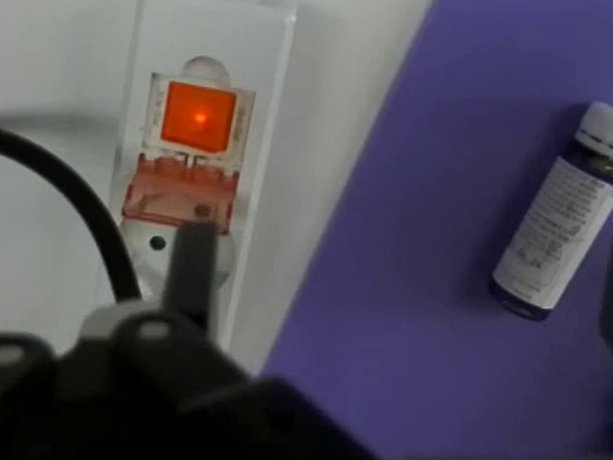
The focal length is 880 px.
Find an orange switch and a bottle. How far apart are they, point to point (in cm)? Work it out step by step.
Orange switch: at (199, 106), depth ≈ 27.8 cm
Bottle: at (590, 172), depth ≈ 29.8 cm
Gap across the image ≈ 13.2 cm
Depth gap = 29.8 - 27.8 = 2.0 cm
Total distance = sqrt(gap across the image^2 + depth gap^2) = sqrt(13.2^2 + 2.0^2) = 13.4 cm
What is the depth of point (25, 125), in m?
0.32
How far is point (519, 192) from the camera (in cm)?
32.4
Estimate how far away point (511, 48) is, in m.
0.31
